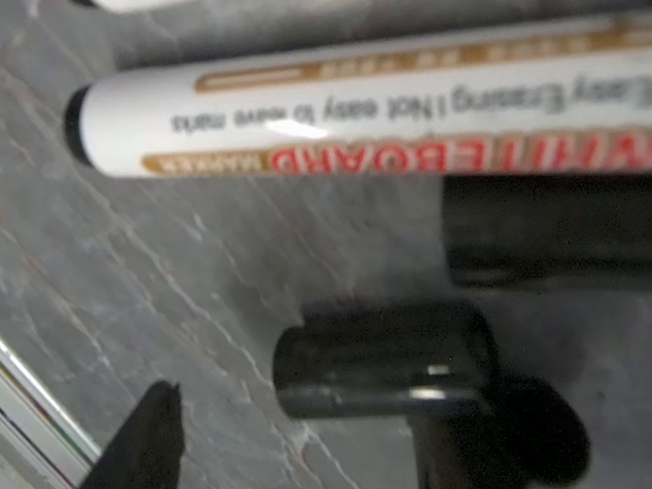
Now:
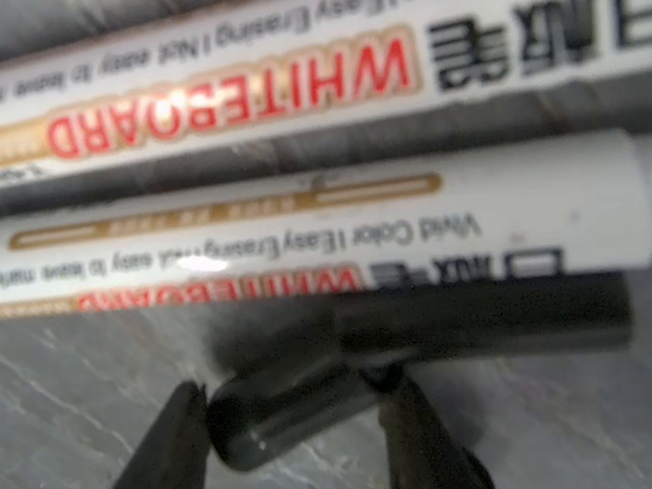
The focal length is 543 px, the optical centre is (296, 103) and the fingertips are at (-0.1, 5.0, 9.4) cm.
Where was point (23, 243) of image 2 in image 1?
[212, 86]
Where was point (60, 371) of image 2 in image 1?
[201, 269]
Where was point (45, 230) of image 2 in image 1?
[238, 73]
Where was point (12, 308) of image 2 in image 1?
[192, 161]
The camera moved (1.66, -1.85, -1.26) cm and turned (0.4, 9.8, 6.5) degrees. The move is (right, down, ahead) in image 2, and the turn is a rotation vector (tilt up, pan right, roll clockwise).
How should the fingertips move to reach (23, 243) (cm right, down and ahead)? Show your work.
Match in image 1: (212, 86)
Lens distortion: small
Without the rotation = (212, 86) rotated by (-0.4, -9.8, -6.5) degrees = (112, 105)
Disparity in y = 105 - 243 = -138 px
Pixels from centre = 105 - 103 = 2 px
Depth = (focal length · move down - pixels from centre · move ahead) / disparity = (543 · (-1.85) - 2 · (-1.26)) / (-138) = (-1004.55 - (-2.52)) / (-138) = -1002.03 / (-138) = 7.3 cm
Right of the camera = (x - centre x) · depth / focal length = (23 - 296) · 7.3 / 543 = -3.7 cm
Down from the camera = (y - centre y) · depth / focal length = (243 - 103) · 7.3 / 543 = 1.9 cm
Offset = (right, down, depth) - fingertips = (-3.7, 1.9, 7.3) - (-0.1, 5.0, 9.4) = (-3.6, -3.1, -2.1) cm
Between the fingers? no
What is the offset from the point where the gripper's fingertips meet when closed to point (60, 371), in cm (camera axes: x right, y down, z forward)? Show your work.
Match in image 1: (201, 269)
Lens distortion: small, but non-square pixels can throw off triangulation
Depth by eye ≈ 11.1 cm
Right of the camera ≈ -4.8 cm
Down from the camera ≈ 5.2 cm
Offset = (right, down, depth) - fingertips = (-4.8, 5.2, 11.1) - (-0.1, 5.0, 9.4) = (-4.7, 0.2, 1.7) cm
Between the fingers? maybe
